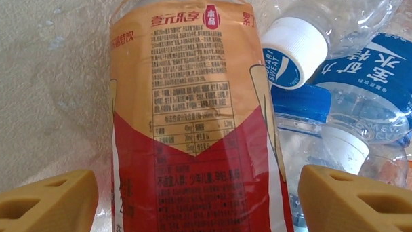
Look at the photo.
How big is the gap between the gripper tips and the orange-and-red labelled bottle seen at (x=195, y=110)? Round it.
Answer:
3 cm
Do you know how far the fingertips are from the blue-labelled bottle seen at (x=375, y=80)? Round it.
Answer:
13 cm
